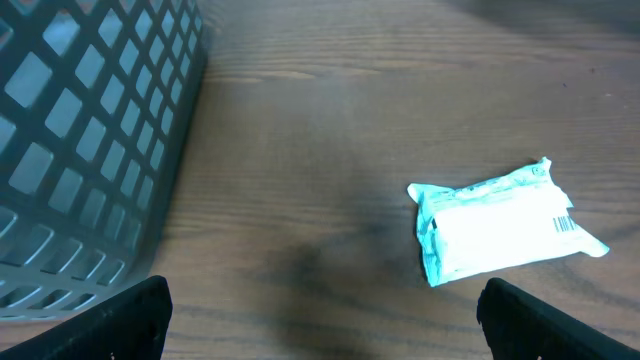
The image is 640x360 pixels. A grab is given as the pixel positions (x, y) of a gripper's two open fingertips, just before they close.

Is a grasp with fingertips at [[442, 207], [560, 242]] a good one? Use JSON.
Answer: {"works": false, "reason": "too_narrow"}

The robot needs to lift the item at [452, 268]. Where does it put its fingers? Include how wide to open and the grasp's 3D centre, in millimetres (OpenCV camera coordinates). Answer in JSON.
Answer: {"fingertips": [[477, 180], [516, 277]], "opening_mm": 83, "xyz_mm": [136, 35, 256]}

